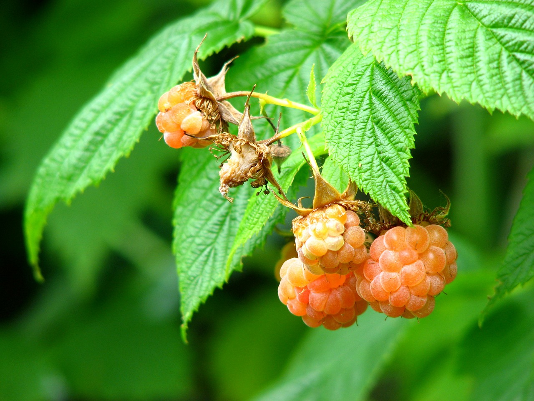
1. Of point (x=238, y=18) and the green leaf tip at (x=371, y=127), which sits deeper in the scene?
point (x=238, y=18)
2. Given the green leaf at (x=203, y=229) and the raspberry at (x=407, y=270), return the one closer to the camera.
the raspberry
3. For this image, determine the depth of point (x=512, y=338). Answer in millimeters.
approx. 242 mm
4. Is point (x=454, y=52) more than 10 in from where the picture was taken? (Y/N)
N
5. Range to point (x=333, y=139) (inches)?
approx. 5.9 in
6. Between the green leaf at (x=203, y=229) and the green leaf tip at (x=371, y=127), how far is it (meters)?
approx. 0.053 m
